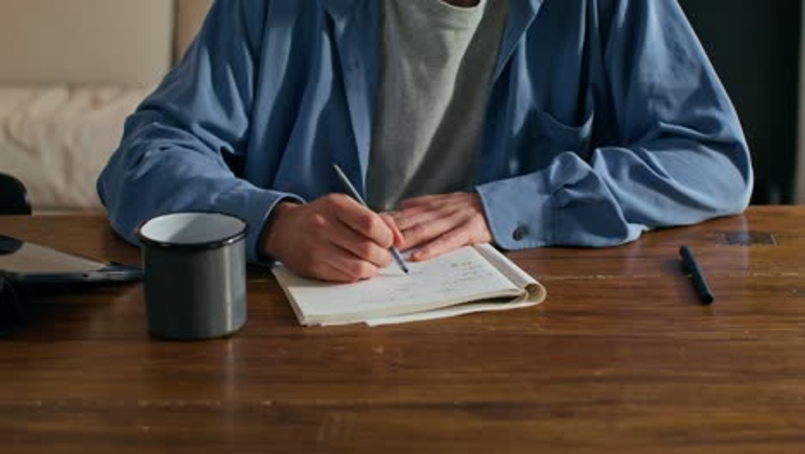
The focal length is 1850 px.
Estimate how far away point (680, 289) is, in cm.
152.5
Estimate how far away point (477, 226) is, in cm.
162.6
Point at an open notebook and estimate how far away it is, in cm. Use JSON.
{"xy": [417, 289], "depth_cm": 149.6}
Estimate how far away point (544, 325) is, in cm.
144.0
